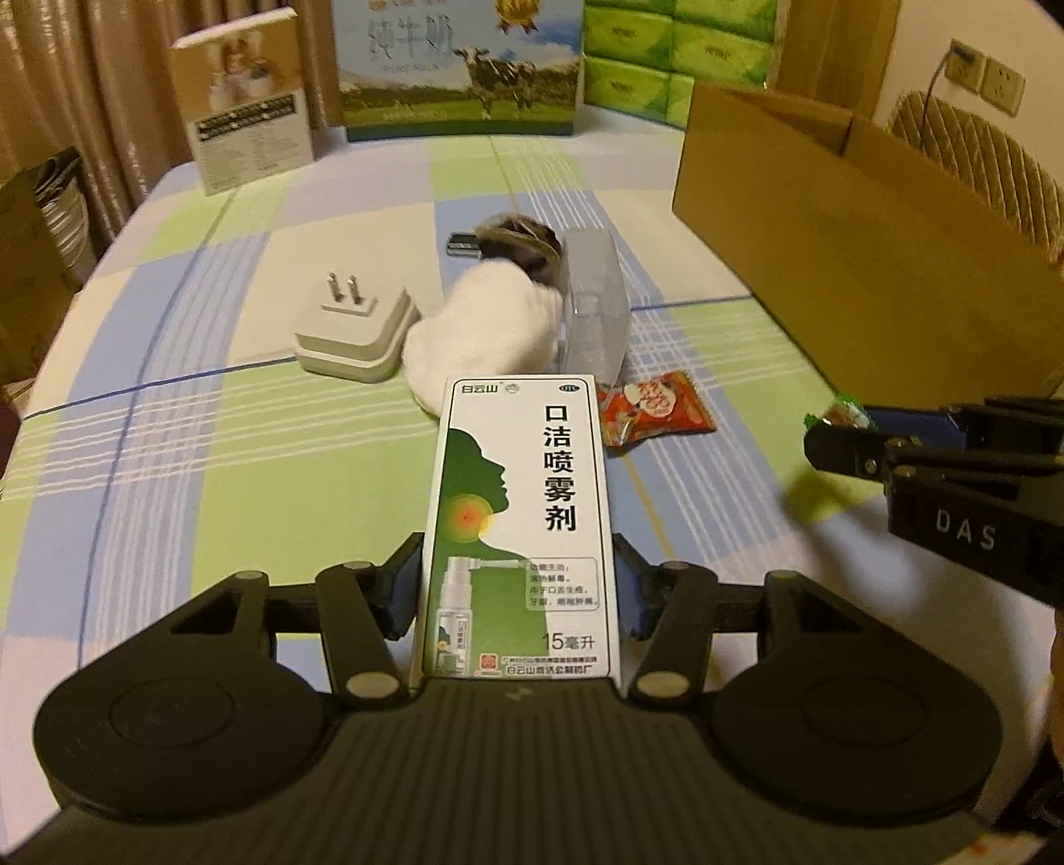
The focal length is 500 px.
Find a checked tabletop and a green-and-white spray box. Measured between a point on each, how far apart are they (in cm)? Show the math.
Checked tabletop: at (200, 433), depth ≈ 23.9 cm
Green-and-white spray box: at (519, 526), depth ≈ 14.0 cm
Offset across the image ≈ 18.1 cm
Depth offset = 23.9 - 14.0 = 9.9 cm
Total distance = √(offset across the image² + depth offset²) = √(18.1² + 9.9²) = 20.6 cm
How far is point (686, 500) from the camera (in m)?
0.224
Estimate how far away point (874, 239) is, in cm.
20.5
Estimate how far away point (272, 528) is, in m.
0.207
